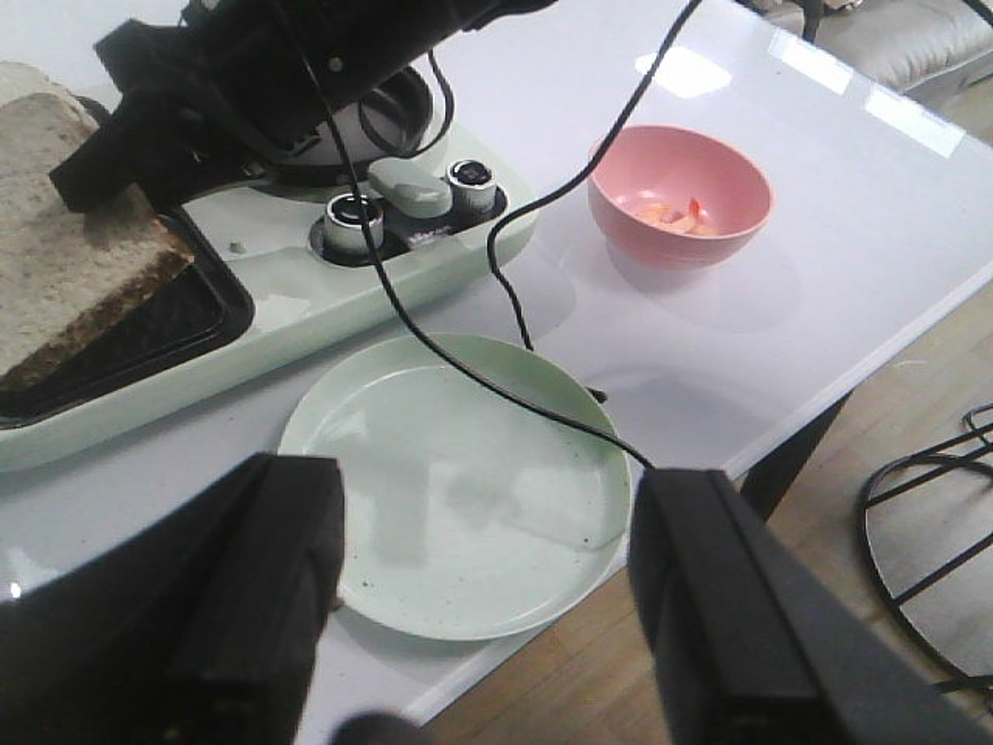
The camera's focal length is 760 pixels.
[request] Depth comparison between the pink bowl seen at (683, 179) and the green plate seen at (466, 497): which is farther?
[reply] The pink bowl is more distant.
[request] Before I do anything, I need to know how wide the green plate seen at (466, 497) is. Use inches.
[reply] About 7.0 in.
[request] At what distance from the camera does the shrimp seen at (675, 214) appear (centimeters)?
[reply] About 58.8 cm.
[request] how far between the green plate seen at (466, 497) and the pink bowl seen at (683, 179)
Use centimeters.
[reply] Around 32.9 cm.
